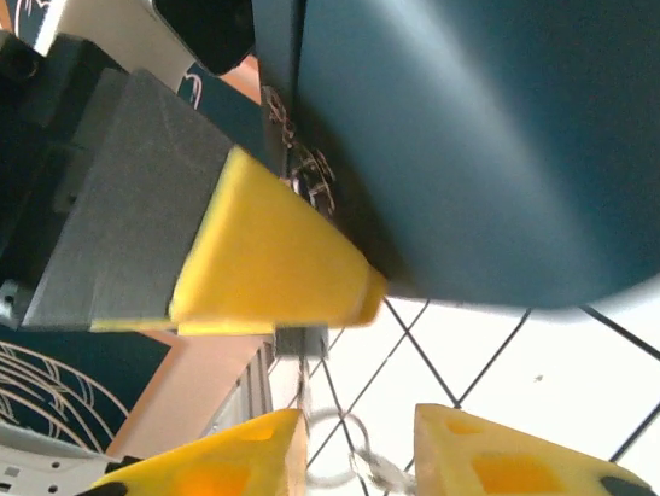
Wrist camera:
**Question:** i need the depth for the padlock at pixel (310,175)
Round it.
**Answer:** 4 inches

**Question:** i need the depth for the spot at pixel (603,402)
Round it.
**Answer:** 9 inches

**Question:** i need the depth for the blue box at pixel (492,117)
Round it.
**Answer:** 2 inches

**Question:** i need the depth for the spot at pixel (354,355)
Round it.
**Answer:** 18 inches

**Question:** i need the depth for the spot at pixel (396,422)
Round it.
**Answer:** 14 inches

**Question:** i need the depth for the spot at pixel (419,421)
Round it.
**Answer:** 3 inches

